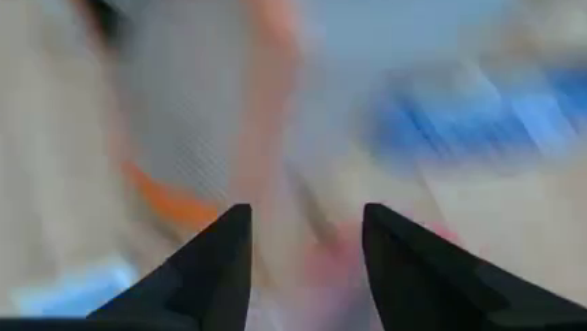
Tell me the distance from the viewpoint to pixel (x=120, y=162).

The depth is 26.0 centimeters.

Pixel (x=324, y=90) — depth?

The depth is 26.2 centimeters.

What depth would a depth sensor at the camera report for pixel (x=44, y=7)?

Estimated at 27.2 centimeters.

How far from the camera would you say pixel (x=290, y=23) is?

26.7 centimeters, roughly.

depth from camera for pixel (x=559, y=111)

25.7 centimeters from the camera.

